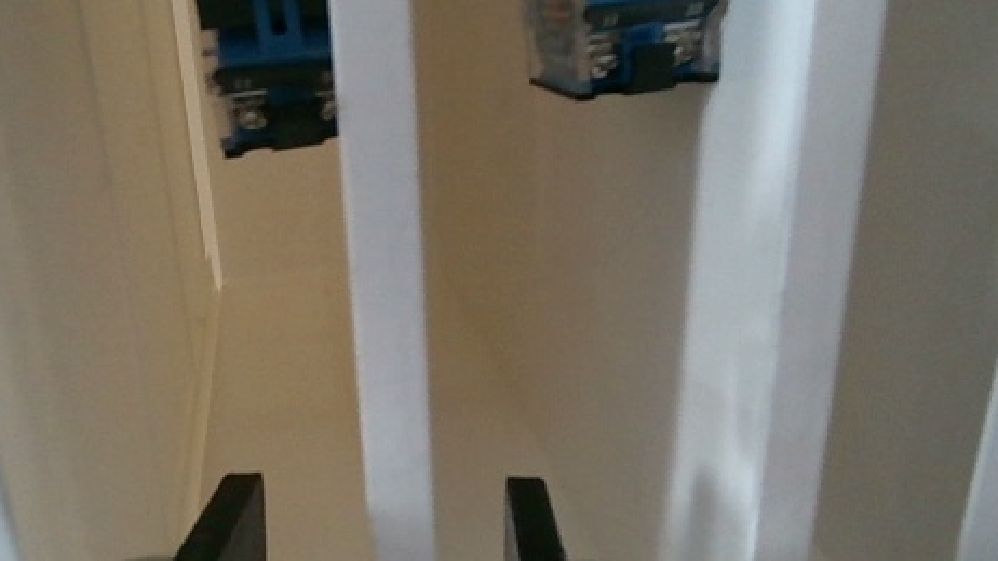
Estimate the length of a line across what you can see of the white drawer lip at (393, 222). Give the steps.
Physical span ≈ 1.1 cm
Edge pixels: (347, 226), (420, 221)
Apparent span = √((420 - 347)² + (226 - 221)²) = 73 px
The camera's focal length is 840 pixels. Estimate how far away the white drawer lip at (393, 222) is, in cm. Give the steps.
Distance from the camera = focal length · physical span / apparent span = 840 · 1.1 / 73 = 12.7 cm
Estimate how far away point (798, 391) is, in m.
0.140
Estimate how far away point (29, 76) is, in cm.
15.0
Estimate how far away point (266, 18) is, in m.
0.154
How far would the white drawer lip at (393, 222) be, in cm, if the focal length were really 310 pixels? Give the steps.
Distance from the camera = focal length · physical span / apparent span = 310 · 1.1 / 73 = 4.7 cm
